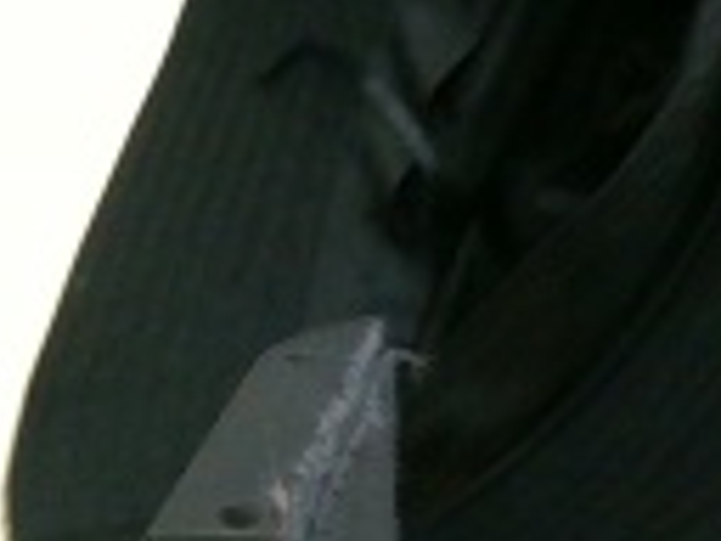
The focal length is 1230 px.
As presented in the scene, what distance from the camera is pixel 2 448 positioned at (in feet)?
1.10

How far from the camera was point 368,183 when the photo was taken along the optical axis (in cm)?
23.7

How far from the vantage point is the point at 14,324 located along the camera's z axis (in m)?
0.36

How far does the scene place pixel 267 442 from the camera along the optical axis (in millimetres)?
84

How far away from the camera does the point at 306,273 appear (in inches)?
9.34

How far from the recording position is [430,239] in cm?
23.5
